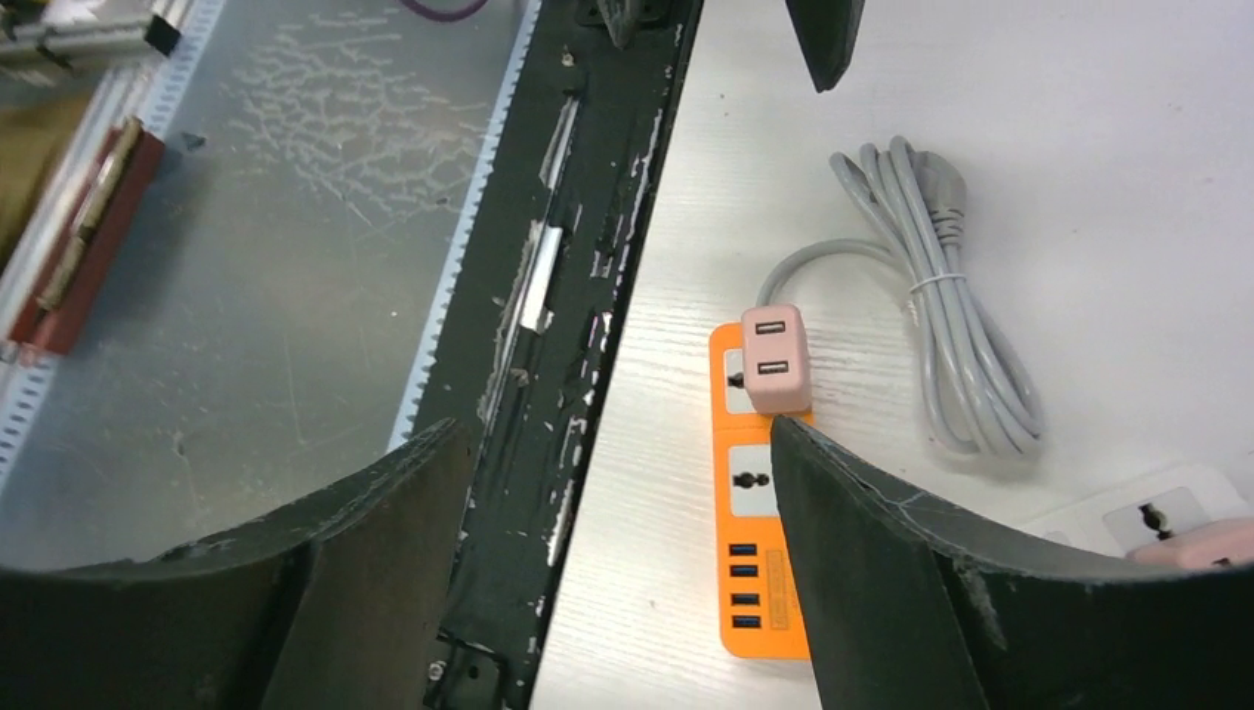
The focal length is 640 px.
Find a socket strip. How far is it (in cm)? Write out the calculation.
Position in the image: (759, 607)
Endpoints: (714, 330), (767, 657)
Size in pixels = sqrt((767 - 714)^2 + (657 - 330)^2) = 331 px
Real size ≈ 15.4 cm
Distance from the camera = focal length * real size / size in pixels = 640 * 15.4 / 331 = 29.8 cm
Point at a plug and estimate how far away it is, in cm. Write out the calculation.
Position in the image: (772, 329)
Endpoints: (744, 362), (807, 357)
Size in pixels = sqrt((807 - 744)^2 + (362 - 357)^2) = 63 px
Real size ≈ 2.6 cm
Distance from the camera = focal length * real size / size in pixels = 640 * 2.6 / 63 = 26.4 cm
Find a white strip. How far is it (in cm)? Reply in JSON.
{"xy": [425, 358], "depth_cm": 41.2}
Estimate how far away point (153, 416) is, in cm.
46.7
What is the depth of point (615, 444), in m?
0.360
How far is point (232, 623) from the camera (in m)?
0.060
